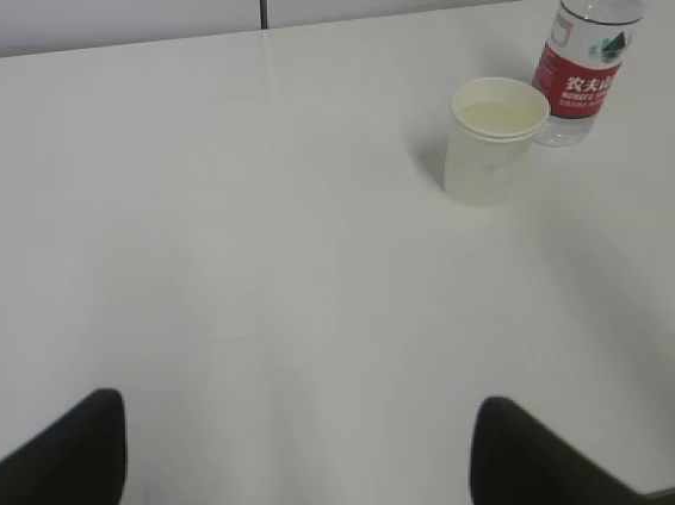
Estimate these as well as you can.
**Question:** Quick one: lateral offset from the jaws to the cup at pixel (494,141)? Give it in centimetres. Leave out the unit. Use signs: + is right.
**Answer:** 13.6

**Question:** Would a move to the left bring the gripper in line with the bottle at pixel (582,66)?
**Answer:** no

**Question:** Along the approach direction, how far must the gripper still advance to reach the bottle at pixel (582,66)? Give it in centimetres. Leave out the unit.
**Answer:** 37.6

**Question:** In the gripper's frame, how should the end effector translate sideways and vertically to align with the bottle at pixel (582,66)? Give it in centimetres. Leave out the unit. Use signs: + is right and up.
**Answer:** 21.5, 5.3

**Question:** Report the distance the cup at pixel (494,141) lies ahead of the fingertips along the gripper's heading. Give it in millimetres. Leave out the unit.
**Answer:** 316

